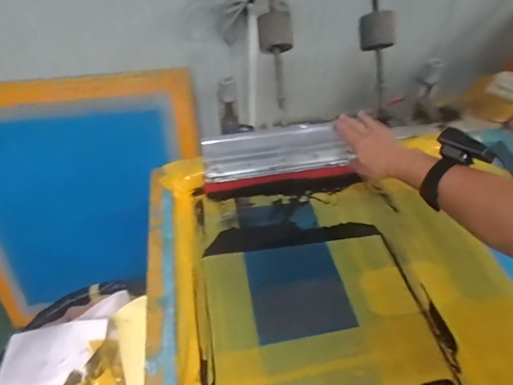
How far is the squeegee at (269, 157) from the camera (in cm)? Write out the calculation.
Endpoints: (204, 166), (347, 145)
Real span ≈ 29.4 cm
Span in pixels = sqrt((347 - 204)^2 + (166 - 145)^2) = 145 px
Focal length ≈ 350 px
Depth = focal length * real span / span in pixels = 350 * 29.4 / 145 = 71.0 cm
